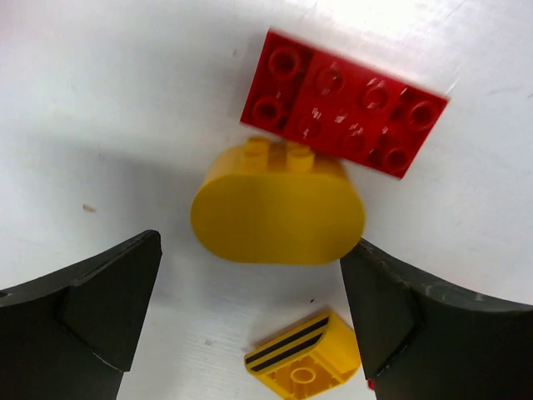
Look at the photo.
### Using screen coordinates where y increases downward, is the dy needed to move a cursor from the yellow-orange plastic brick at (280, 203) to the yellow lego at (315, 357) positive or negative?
positive

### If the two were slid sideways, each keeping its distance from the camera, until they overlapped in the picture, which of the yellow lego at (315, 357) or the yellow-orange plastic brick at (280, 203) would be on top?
the yellow-orange plastic brick

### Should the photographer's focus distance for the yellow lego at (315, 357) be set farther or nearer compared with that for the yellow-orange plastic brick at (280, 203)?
farther

